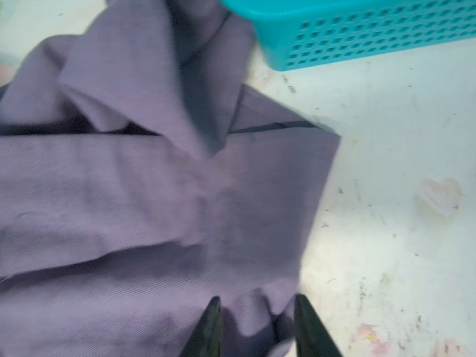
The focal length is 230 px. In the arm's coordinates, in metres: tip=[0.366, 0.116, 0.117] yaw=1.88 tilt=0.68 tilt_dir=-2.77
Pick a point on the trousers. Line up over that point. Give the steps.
Trousers: pixel (100, 192)
Where the gripper would land: (257, 269)
Error right in the picture: about -0.105 m
Error up in the picture: about 0.051 m
Picture right, in the arm's axes = (cos(yaw), sin(yaw)) = (cos(1.88), sin(1.88)) = (-0.304, 0.953)
Picture up, in the arm's axes = (-sin(yaw), cos(yaw)) = (-0.953, -0.304)
Move = error right * picture right + error up * picture up = -0.105 * (-0.304, 0.953) + 0.051 * (-0.953, -0.304) = (-0.017, -0.116) m
Target = tip + move = (0.366, 0.116) + (-0.017, -0.116) = (0.349, 0.000) m
Distance to move = sqrt((-0.017)^2 + (-0.116)^2) = 0.117 m
Lined up to begin with (within 0.02 m)? 0.117 >= 0.02, so no
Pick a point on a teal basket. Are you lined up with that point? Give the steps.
Teal basket: pixel (383, 33)
Where the gripper would land: (257, 269)
Error right in the picture: about 0.102 m
Error up in the picture: about 0.168 m
Picture right, in the arm's axes = (cos(yaw), sin(yaw)) = (cos(1.88), sin(1.88)) = (-0.304, 0.953)
Picture up, in the arm's axes = (-sin(yaw), cos(yaw)) = (-0.953, -0.304)
Move = error right * picture right + error up * picture up = 0.102 * (-0.304, 0.953) + 0.168 * (-0.953, -0.304) = (-0.191, 0.046) m
Target = tip + move = (0.366, 0.116) + (-0.191, 0.046) = (0.175, 0.162) m
Distance to move = sqrt((-0.191)^2 + 0.046^2) = 0.196 m
Lined up (within 0.02 m)? 0.196 >= 0.02, so no
